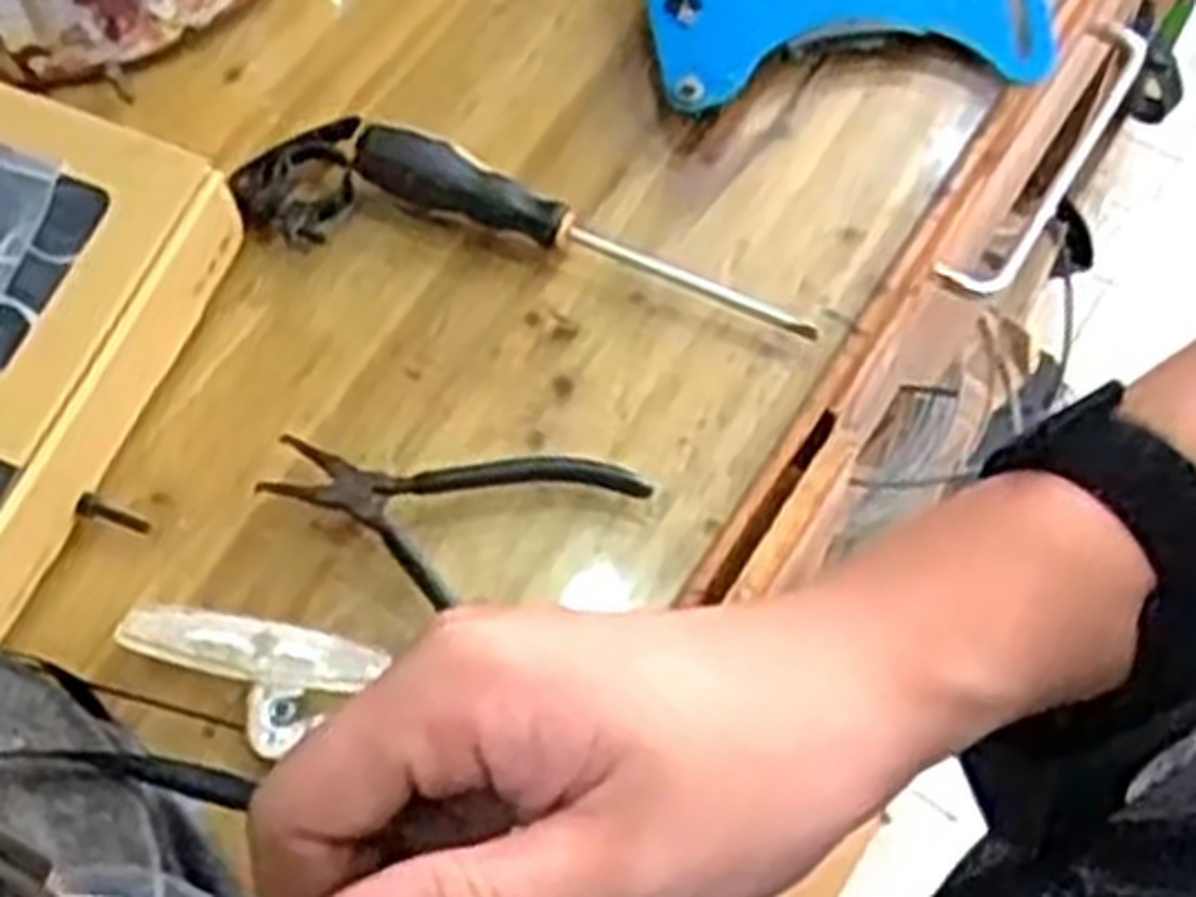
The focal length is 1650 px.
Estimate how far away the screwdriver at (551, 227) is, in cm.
74.0
